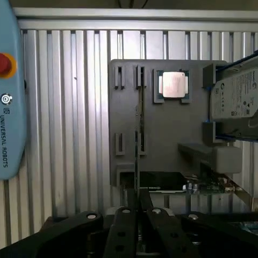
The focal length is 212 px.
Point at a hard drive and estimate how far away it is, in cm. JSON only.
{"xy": [244, 97], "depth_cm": 27.3}
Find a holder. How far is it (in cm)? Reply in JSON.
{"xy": [164, 135], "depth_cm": 36.5}
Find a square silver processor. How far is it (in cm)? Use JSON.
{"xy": [173, 85], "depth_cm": 35.0}
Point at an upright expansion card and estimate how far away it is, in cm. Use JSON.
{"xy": [206, 187], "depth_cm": 30.8}
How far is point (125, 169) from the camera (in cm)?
33.5
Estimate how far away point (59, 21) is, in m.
0.357
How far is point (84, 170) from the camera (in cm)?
36.9
